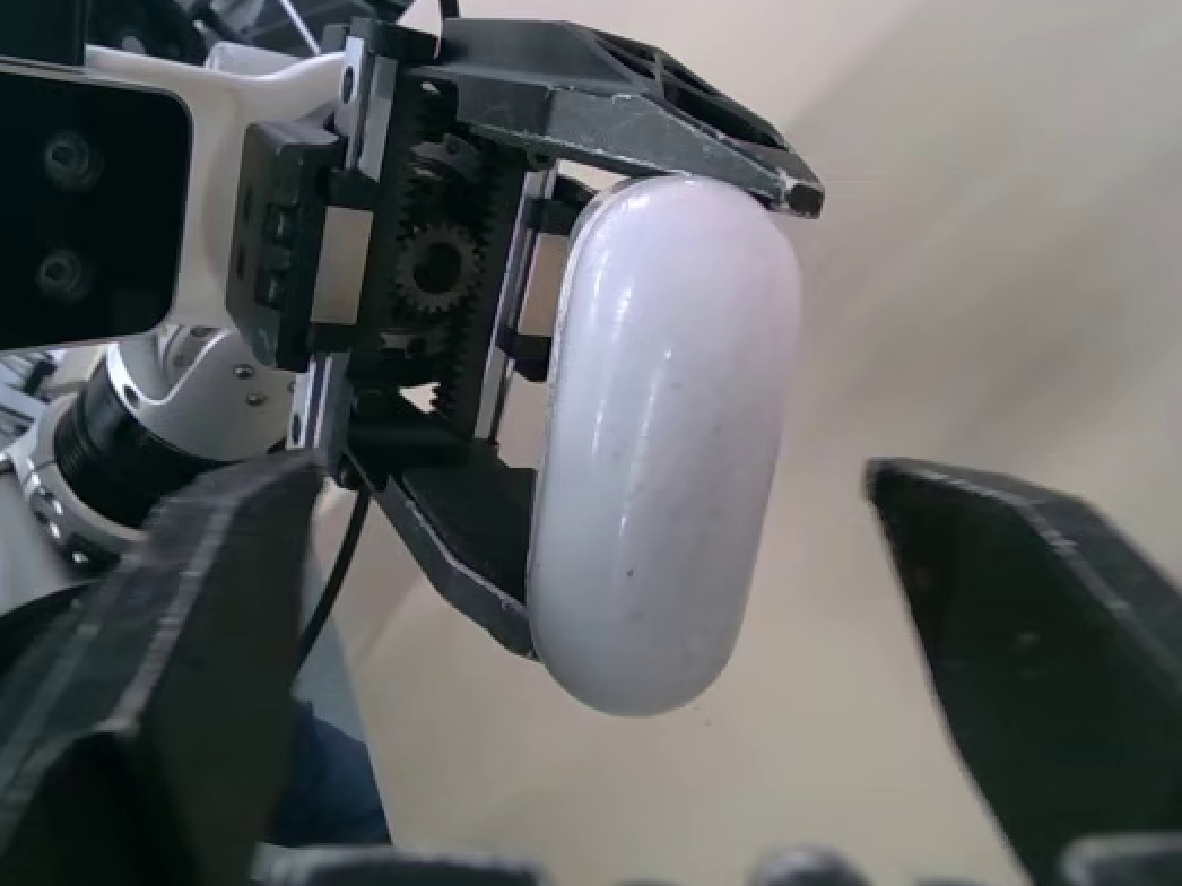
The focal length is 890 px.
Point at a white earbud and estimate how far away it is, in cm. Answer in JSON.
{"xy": [679, 326], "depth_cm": 8.2}
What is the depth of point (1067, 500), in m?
0.077
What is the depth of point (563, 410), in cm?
8.8
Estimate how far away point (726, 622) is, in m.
0.091
